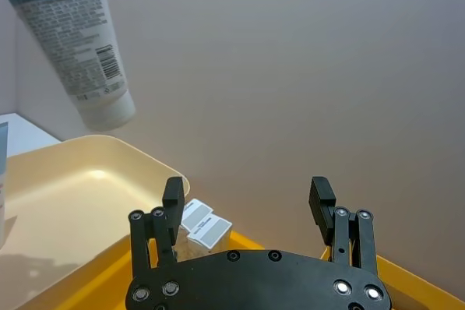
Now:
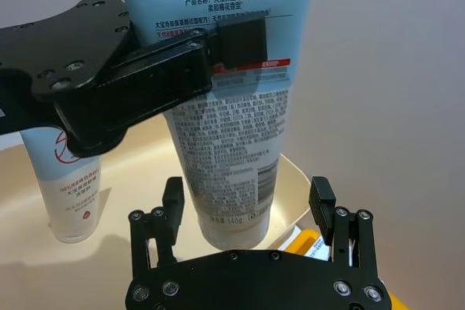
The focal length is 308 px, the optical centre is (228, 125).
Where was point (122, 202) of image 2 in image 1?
[31, 225]
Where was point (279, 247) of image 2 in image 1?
hidden
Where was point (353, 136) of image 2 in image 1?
[206, 135]
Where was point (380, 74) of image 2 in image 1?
[210, 88]
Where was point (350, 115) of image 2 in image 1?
[200, 121]
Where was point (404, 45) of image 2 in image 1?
[217, 67]
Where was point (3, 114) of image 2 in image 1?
out of view
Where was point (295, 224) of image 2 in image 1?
hidden
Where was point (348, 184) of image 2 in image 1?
[212, 172]
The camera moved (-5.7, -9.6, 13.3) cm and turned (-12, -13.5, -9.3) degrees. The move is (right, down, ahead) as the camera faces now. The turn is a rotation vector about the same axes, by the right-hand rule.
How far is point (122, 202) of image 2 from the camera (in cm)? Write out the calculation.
Match in image 1: (31, 225)
Lens distortion: small
Without the rotation = (31, 225) rotated by (12, 13.5, 9.3) degrees = (119, 128)
Shift in y = 128 - 202 = -74 px
Pixels from centre = 128 - 125 = 3 px
Depth = (focal length * move down - pixels from centre * move ahead) / shift = (308 * (-9.6) - 3 * 13.3) / (-74) = (-2956.8 - 39.9) / (-74) = -2996.7 / (-74) = 40.5 cm
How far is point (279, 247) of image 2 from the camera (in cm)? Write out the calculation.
Match in image 1: hidden, so can't triangulate
Depth ≈ 34.8 cm
